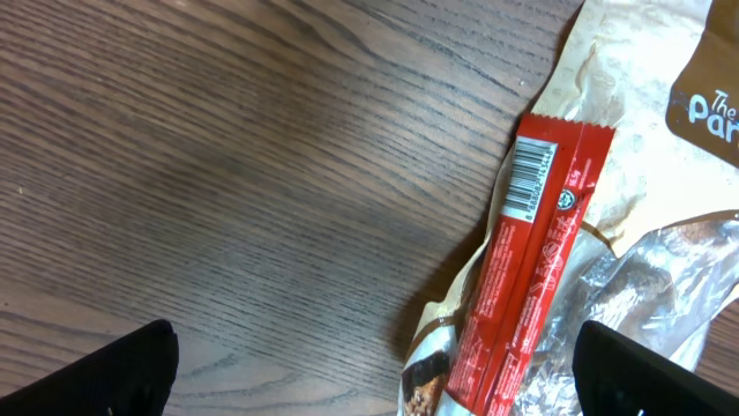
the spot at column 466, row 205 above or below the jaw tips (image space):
above
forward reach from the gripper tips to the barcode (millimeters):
73
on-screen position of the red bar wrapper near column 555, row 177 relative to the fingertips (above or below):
above
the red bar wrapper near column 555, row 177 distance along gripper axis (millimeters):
65
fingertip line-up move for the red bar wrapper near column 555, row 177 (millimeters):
72 right, then 20 up
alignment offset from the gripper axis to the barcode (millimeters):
66 right, then 27 up
